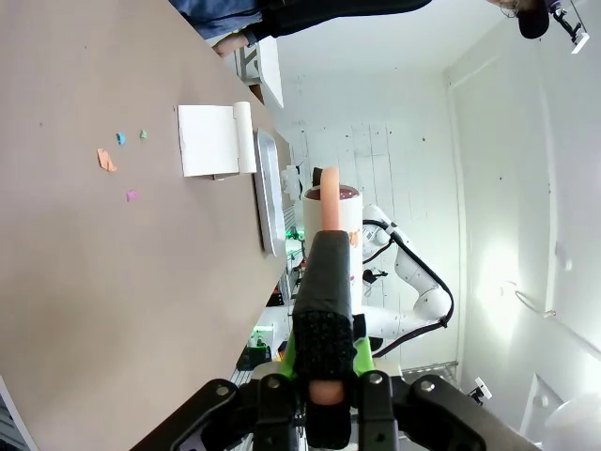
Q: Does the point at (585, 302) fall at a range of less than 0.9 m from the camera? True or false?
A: False
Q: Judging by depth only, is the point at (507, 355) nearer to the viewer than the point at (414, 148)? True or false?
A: True
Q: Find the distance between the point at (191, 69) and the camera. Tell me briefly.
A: 0.49 m from the camera.
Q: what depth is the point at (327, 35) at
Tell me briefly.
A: About 2.93 m from the camera.
